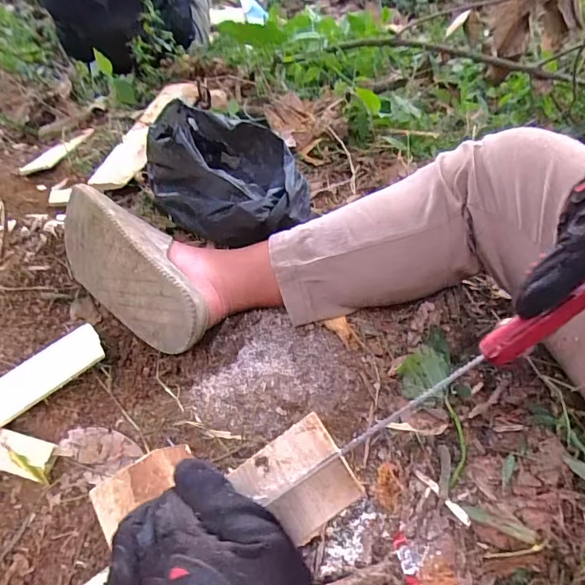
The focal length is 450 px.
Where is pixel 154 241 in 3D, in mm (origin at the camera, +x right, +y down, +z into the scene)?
(-184, -68, 605)

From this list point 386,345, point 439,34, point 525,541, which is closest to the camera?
point 525,541

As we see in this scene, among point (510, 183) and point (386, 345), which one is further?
point (386, 345)

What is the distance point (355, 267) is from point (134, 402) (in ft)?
1.03

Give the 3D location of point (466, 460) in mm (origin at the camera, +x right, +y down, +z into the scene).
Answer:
(186, 180, 486)

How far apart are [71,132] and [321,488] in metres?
1.00

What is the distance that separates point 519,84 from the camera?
3.774ft

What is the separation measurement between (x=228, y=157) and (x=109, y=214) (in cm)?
25.4

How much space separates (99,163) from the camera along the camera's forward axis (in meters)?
0.86

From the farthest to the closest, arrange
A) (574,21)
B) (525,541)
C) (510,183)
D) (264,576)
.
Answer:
(574,21) > (510,183) > (525,541) > (264,576)

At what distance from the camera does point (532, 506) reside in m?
0.45

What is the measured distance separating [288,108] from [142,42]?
21.87 inches

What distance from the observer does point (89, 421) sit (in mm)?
527

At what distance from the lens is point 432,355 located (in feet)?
1.78

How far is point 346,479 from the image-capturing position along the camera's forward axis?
335 millimetres

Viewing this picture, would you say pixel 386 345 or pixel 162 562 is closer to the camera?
pixel 162 562

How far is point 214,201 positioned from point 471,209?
0.35m

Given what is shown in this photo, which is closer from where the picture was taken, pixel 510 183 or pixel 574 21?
pixel 510 183

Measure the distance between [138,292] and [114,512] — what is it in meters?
0.26

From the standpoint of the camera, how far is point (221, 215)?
25.73 inches

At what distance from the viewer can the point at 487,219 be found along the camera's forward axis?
1.772ft

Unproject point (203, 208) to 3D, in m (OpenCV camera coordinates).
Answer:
(-0.130, -0.124, 0.666)

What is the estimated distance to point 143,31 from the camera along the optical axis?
47.55 inches
